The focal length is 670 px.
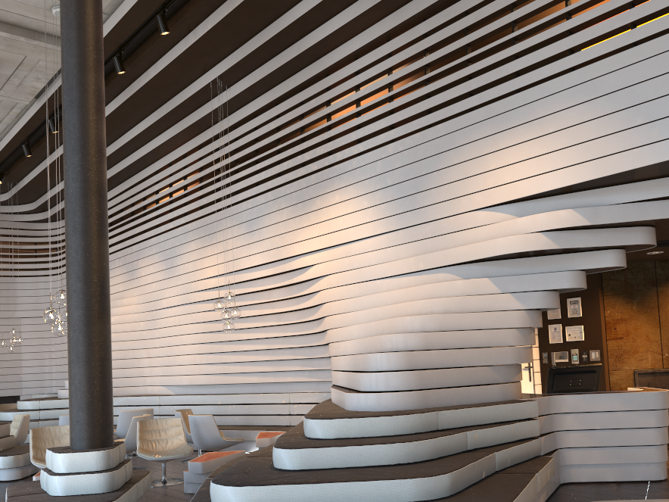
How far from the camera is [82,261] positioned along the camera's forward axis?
600 cm

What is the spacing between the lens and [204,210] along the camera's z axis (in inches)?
452

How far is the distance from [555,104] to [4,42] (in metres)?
7.54

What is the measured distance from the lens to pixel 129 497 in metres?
5.63

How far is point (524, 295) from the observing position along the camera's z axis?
6.67 m

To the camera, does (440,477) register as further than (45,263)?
No

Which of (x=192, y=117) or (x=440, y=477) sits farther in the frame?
(x=192, y=117)

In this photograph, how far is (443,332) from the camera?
21.2 feet

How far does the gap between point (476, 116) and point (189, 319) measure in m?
6.66

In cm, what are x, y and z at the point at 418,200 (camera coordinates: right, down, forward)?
(95, -57, 767)

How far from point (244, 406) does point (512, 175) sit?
6309 millimetres

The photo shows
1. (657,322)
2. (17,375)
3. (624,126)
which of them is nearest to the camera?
(624,126)

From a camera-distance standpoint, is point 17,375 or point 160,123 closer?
point 160,123

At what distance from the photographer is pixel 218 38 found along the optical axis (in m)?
9.30

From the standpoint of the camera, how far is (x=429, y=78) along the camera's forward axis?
7761 mm

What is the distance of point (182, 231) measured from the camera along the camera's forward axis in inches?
475

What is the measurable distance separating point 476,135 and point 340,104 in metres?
2.43

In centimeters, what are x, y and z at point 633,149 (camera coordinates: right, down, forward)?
(255, -86, 578)

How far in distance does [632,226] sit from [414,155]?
8.23ft

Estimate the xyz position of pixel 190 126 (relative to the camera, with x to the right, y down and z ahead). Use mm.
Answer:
(-2413, -2060, 11467)

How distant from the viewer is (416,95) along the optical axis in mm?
7819

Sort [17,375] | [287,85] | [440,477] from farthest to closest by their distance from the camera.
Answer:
[17,375] > [287,85] > [440,477]

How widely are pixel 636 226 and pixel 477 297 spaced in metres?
1.65
